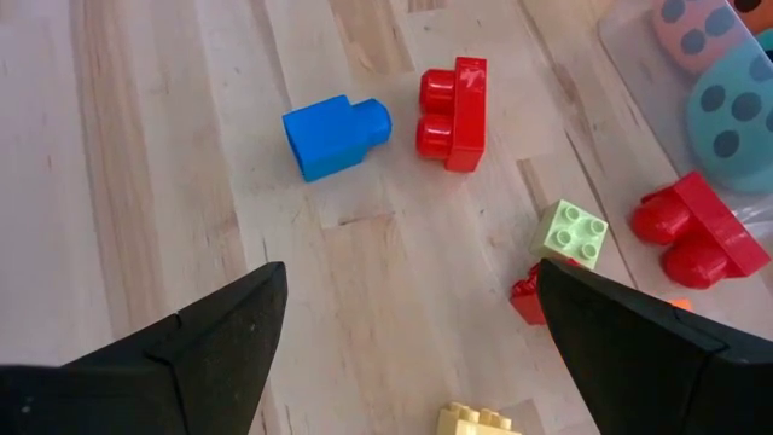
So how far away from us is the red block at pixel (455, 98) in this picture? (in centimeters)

About 23.0 centimeters.

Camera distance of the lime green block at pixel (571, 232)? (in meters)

Roughly 0.225 meters from the viewpoint.

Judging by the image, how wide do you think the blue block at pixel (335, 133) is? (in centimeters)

About 4.0 centimeters across.

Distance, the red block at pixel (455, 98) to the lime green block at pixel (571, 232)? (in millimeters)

102 millimeters

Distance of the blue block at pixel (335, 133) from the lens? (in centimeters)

Looks like 21.5 centimeters.

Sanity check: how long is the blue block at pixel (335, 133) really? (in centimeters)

5.9 centimeters.

